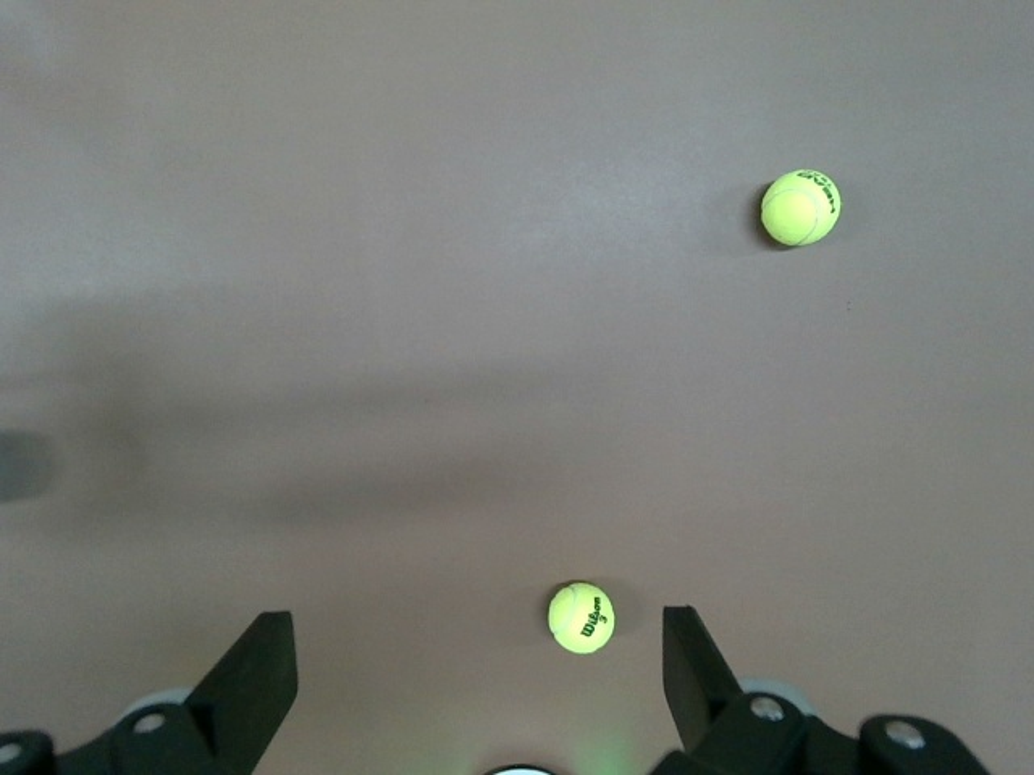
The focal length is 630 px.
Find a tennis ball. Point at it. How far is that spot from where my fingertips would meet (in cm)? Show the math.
Where the fingertips would meet: at (479, 617), depth ≈ 16.4 cm
Tennis ball: at (802, 201), depth ≈ 54.8 cm
Ahead = object depth - fingertip depth = 54.8 - 16.4 = 38.4 cm
Right of the fingertips ≈ 25.9 cm
Down from the fingertips ≈ -22.7 cm
Distance = √(ahead² + right² + down²) = √(38.4² + 25.9² + (-22.7)²) = 51.6 cm
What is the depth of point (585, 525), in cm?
66.4
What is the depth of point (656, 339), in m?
0.63
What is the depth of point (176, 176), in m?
0.61
